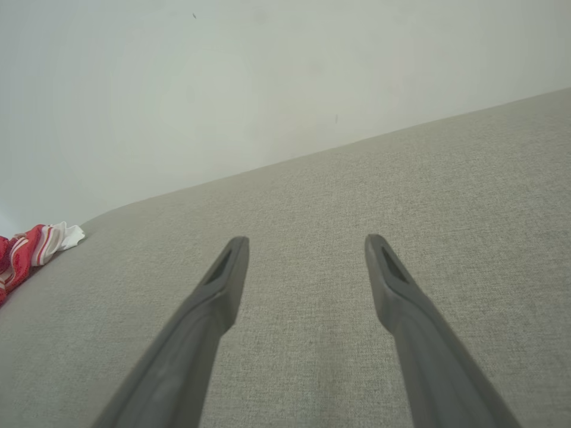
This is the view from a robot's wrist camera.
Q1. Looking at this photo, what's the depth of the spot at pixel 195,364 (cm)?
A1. I'd say 6.7 centimeters.

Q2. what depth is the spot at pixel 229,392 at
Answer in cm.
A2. 17.6 centimeters.

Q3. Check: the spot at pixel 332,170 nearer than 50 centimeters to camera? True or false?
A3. True.

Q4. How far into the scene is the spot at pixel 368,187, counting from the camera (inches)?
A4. That's 11.3 inches.

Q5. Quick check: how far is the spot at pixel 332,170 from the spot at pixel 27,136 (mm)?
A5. I get 867 millimeters.

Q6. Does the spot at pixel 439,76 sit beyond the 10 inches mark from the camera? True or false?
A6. True.

